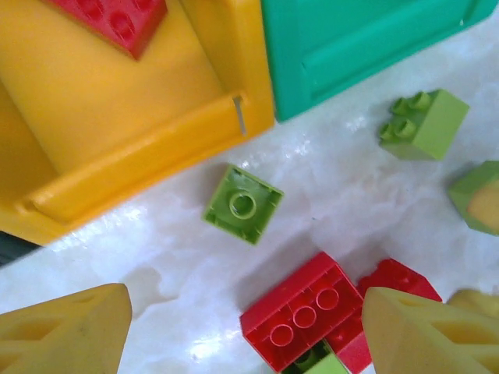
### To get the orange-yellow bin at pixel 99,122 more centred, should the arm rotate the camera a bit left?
yes

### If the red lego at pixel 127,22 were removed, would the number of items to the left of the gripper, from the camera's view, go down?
yes

